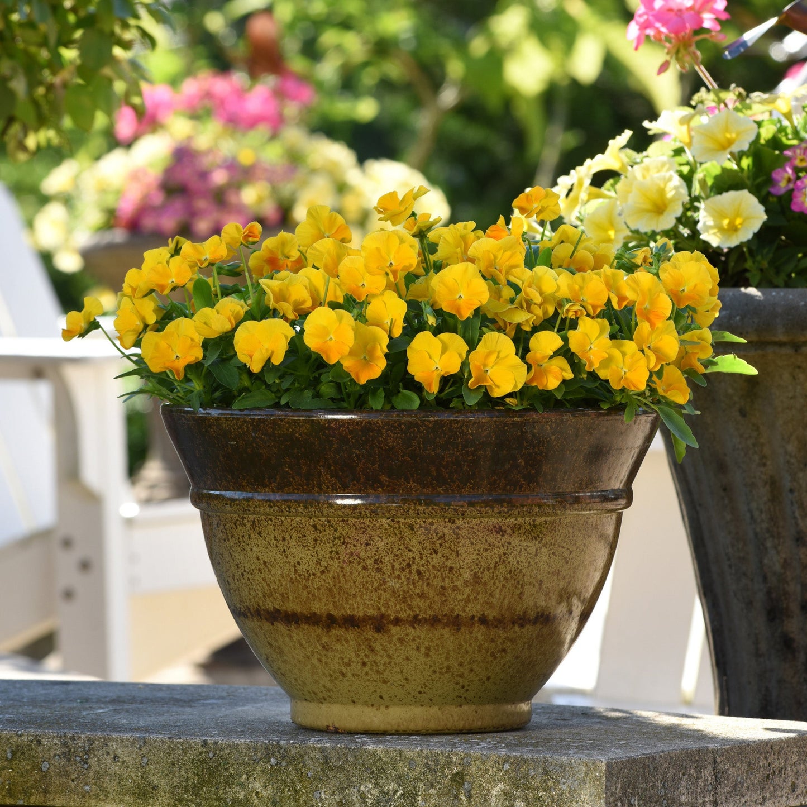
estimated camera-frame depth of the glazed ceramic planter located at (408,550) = 4.1 feet.
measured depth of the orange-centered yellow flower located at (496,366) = 4.0 feet.
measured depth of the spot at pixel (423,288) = 4.2 feet.
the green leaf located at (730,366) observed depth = 4.3 feet.
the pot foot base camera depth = 4.3 feet.
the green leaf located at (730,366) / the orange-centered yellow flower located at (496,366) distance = 0.6 feet.
